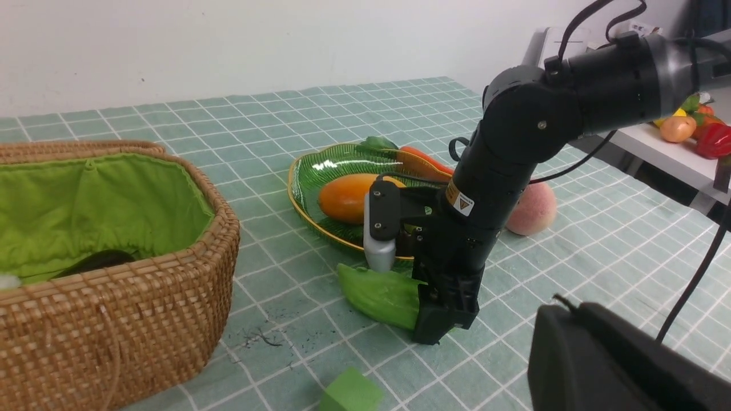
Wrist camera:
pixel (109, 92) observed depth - 73.2 cm.
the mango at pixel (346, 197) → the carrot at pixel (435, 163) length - 17.8 cm.
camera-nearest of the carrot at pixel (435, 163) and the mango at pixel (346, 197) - The mango.
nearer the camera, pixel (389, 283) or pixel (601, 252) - Pixel (389, 283).
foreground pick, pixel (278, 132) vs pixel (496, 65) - Pixel (278, 132).
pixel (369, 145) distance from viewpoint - 72.7 cm.
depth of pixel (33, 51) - 64.0 cm.
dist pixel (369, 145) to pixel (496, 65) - 70.9 cm.
